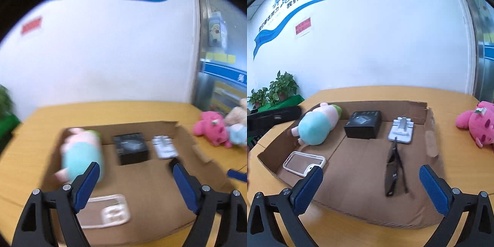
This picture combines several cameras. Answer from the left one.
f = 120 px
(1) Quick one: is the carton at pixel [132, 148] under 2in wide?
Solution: No
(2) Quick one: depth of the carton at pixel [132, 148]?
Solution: Approximately 35cm
